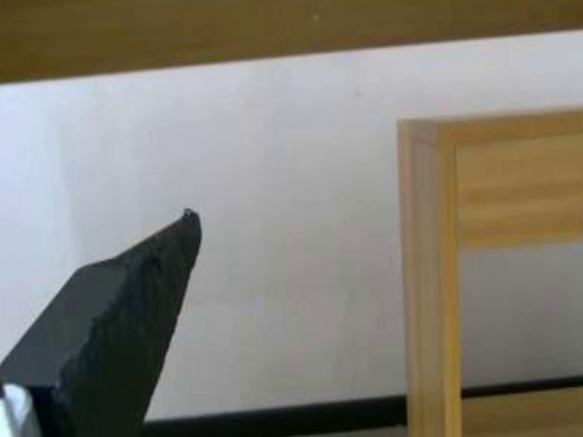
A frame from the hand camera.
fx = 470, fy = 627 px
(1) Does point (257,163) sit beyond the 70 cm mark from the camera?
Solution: Yes.
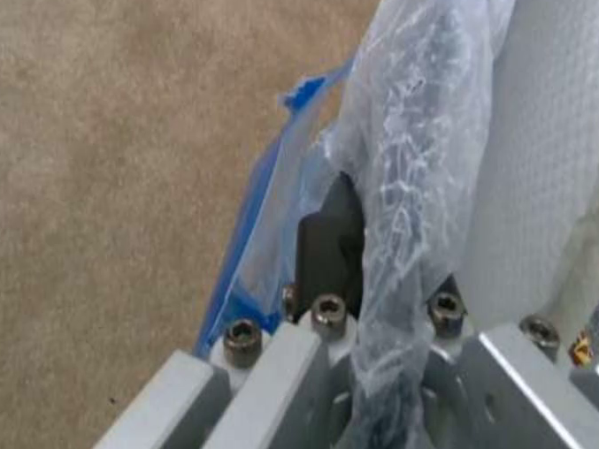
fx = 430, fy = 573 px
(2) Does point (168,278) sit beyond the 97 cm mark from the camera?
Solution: No.
